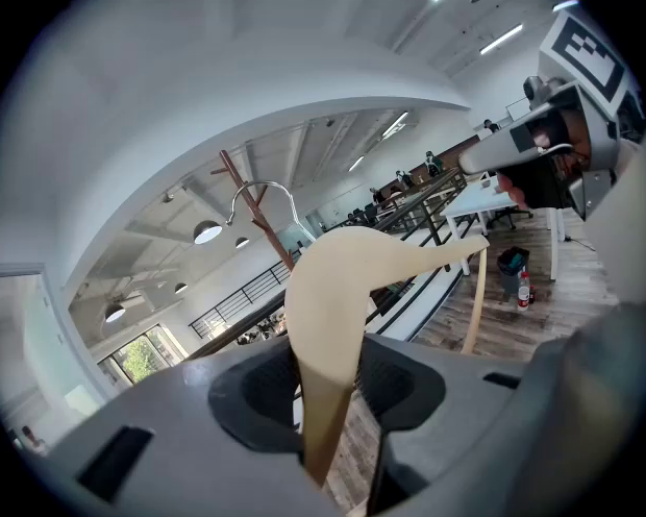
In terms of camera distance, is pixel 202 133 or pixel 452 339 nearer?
pixel 202 133

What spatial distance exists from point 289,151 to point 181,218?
384.8 cm

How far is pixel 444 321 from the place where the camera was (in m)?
1.33

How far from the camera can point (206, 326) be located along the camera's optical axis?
5645mm

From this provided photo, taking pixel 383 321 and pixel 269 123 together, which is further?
pixel 383 321

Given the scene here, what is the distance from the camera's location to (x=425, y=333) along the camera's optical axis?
1366mm

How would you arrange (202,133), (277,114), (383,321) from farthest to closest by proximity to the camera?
(383,321)
(277,114)
(202,133)

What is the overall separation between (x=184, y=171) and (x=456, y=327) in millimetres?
2848

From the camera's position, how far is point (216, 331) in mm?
5792

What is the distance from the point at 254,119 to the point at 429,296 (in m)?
2.48

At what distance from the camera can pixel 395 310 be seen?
63.99 inches

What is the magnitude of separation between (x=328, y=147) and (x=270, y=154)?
2.12 meters

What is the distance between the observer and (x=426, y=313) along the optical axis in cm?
147.5

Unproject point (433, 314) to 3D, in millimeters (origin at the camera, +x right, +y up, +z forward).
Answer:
(1221, -617, 1486)

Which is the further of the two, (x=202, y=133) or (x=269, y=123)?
(x=269, y=123)

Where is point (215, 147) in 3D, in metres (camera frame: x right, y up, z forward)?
(-0.905, 0.933, 1.006)

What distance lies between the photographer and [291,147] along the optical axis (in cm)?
417.9

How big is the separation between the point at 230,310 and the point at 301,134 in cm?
684.4

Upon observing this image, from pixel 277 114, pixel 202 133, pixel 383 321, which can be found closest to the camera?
pixel 202 133

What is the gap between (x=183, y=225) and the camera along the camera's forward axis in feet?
12.93

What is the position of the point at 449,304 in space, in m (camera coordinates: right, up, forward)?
(1.399, -0.517, 1.445)

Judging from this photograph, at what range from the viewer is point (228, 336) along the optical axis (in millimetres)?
806

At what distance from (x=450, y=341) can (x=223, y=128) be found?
2.65m
